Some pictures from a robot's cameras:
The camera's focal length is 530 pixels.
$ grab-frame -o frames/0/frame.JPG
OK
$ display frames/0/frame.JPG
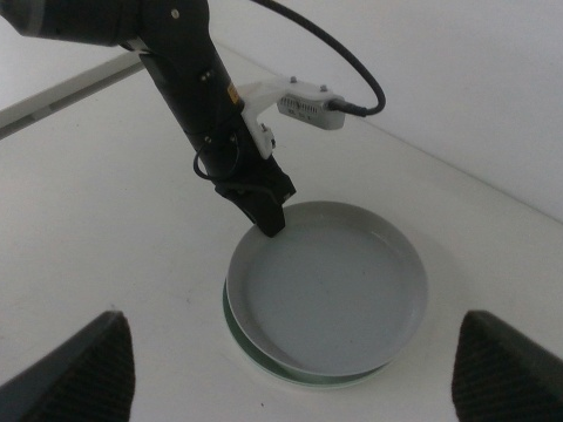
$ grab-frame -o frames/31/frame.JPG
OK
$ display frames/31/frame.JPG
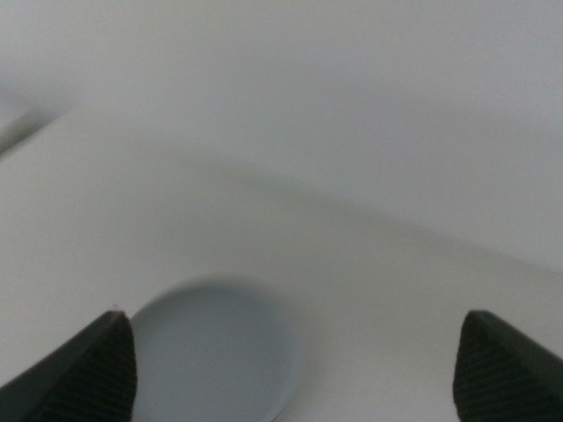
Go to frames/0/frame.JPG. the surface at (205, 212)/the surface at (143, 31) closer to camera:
The surface at (143, 31)
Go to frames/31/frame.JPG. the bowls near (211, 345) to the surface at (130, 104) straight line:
39.5 centimeters
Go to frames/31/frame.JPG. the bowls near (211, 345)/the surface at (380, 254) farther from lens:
The surface at (380, 254)
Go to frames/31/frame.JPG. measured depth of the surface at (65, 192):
73.0 centimeters
